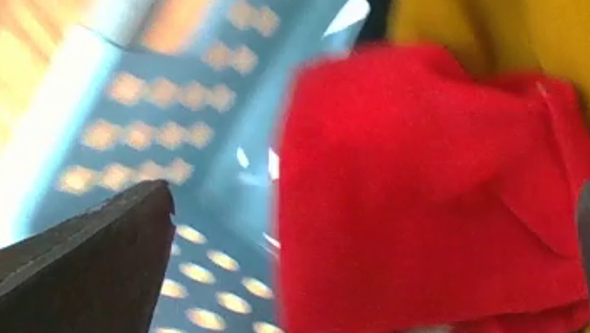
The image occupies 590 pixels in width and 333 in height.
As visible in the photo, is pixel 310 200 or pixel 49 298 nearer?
pixel 49 298

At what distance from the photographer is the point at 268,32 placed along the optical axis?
238 mm

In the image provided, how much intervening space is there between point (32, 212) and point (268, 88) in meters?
0.089

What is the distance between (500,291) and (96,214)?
88 mm

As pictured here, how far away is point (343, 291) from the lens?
0.561 feet

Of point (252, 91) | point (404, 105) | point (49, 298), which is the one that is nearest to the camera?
point (49, 298)

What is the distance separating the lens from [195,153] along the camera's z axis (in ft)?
0.825

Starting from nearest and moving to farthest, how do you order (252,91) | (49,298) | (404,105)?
(49,298)
(404,105)
(252,91)

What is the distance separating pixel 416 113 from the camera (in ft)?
0.550

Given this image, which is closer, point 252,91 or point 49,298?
point 49,298

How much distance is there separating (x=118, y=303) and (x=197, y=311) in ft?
0.269

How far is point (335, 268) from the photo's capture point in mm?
173

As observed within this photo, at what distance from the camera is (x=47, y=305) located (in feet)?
0.350

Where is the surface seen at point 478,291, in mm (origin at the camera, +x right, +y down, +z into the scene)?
(42, 28, 162)

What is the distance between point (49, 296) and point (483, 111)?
9.8 cm

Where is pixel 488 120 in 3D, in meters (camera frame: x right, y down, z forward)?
(0.044, -0.011, 0.160)

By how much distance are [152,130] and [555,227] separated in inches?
4.73

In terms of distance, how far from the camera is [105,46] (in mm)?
187

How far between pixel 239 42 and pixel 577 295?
0.127 m

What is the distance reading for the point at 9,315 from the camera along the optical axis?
0.097 metres

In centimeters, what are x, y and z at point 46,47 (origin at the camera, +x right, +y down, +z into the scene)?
(-9.7, -4.7, 29.8)

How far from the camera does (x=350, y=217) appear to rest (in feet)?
0.572
